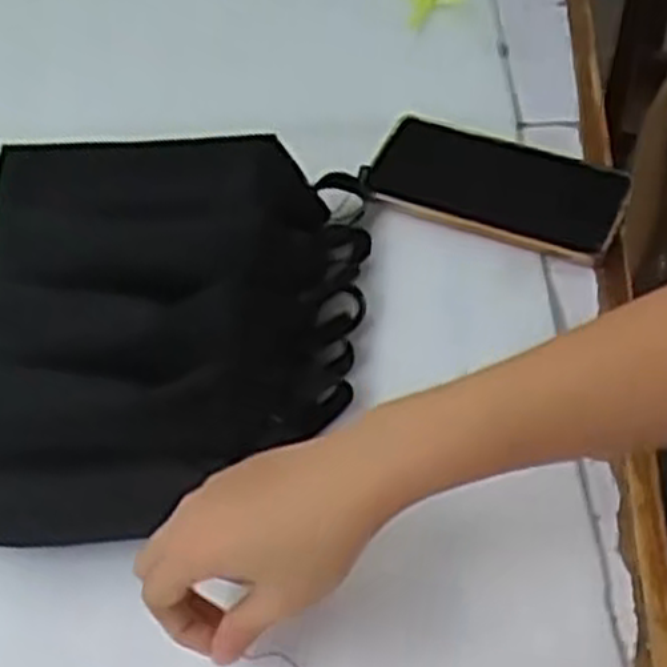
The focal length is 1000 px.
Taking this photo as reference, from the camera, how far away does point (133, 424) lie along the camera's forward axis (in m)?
0.518

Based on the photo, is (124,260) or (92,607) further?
(124,260)

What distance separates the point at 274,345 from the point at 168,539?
0.459ft

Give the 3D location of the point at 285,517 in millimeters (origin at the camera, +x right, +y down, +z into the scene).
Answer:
(-20, 78, 424)

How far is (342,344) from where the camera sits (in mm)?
583

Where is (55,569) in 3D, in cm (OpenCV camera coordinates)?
(-14.0, 12.1, 52.0)

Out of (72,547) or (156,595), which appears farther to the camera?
(72,547)

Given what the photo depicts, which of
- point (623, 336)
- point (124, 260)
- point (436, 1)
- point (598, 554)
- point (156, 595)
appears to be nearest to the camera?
point (623, 336)

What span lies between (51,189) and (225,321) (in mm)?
140

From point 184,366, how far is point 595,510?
22.6 centimetres

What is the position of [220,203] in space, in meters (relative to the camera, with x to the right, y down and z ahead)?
(-0.060, -0.070, 0.582)

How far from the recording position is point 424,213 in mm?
648

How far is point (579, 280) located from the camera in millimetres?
615

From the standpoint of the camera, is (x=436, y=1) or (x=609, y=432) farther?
(x=436, y=1)

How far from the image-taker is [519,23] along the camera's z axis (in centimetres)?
81.1

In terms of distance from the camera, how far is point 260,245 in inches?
22.64

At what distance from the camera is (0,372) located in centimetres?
53.6

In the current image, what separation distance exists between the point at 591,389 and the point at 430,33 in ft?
1.450

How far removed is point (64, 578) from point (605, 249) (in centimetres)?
36.5

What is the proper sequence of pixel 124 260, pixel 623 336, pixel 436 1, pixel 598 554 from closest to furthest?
pixel 623 336, pixel 598 554, pixel 124 260, pixel 436 1

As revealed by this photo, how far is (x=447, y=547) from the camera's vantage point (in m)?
0.501

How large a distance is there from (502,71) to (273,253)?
0.280m

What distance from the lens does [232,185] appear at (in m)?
0.595
